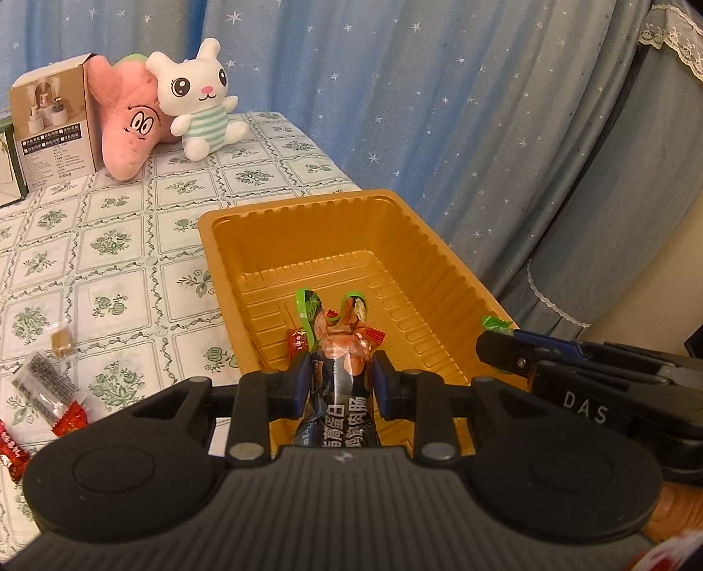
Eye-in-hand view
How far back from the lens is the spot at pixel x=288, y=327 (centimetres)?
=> It's 28.5 cm away.
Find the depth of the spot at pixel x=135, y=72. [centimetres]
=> It's about 34.6 cm away.
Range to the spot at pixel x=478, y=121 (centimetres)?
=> 84.1 cm or so.
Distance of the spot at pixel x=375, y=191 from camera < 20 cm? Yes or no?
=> no
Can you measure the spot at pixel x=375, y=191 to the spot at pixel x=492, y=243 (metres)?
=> Around 0.897 m, point to point.
